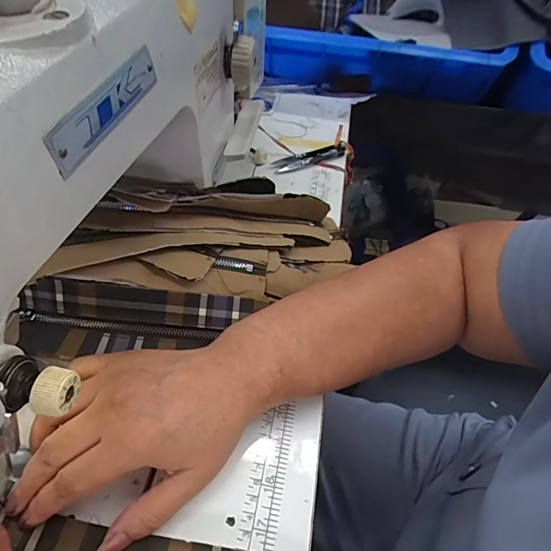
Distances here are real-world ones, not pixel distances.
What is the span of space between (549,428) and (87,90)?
0.299 meters

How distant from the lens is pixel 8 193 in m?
0.159

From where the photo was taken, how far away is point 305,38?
583 millimetres

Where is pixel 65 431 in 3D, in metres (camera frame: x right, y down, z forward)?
(-0.122, 0.091, 0.236)

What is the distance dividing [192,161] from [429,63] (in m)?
0.424

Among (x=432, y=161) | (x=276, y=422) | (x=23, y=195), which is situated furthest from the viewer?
(x=432, y=161)

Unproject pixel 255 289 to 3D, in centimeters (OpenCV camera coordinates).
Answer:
(-1.7, 1.2, 33.6)

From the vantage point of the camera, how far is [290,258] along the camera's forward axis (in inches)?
14.67

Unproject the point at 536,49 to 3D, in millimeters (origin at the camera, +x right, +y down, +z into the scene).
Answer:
(344, -298, 533)

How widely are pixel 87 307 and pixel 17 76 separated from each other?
0.627ft

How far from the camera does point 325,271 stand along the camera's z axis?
38.3 centimetres

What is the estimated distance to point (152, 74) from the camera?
24.3 centimetres

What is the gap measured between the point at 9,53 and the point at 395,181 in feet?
3.494

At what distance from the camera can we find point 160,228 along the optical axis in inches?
13.25

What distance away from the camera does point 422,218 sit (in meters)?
1.028

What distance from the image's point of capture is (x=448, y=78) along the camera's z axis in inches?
23.66

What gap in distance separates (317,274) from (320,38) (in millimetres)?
391

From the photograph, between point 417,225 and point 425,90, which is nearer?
point 425,90

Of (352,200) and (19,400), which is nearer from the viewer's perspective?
(19,400)

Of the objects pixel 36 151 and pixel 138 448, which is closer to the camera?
pixel 36 151

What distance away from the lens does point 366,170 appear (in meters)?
1.095

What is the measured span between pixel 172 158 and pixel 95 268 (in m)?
0.114

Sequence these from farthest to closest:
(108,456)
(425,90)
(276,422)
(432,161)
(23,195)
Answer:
(432,161) → (425,90) → (276,422) → (108,456) → (23,195)
